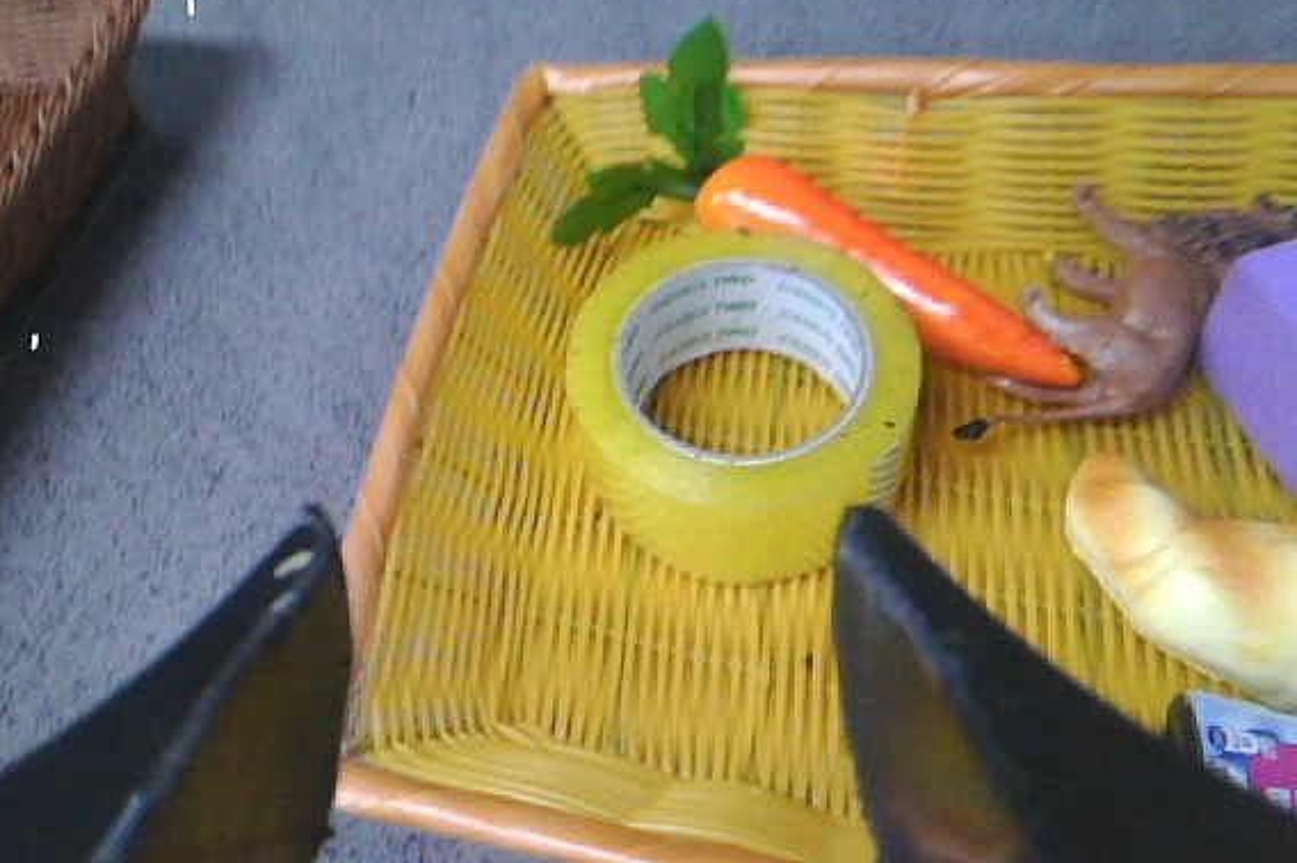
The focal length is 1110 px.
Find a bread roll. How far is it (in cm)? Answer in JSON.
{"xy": [1202, 587], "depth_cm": 30.0}
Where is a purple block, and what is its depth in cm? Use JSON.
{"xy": [1247, 343], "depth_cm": 33.9}
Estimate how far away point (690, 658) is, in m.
0.34
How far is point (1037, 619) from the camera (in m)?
0.34
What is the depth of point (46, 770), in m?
0.07
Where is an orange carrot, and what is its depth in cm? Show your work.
Pixel: (969, 327)
Edges: (713, 175), (1079, 381)
Apparent size = sqrt((1079 - 713)^2 + (381 - 175)^2) = 420 px
Real size: about 14.2 cm
Depth = focal length * real size / apparent size = 1110 * 14.2 / 420 = 37.5 cm
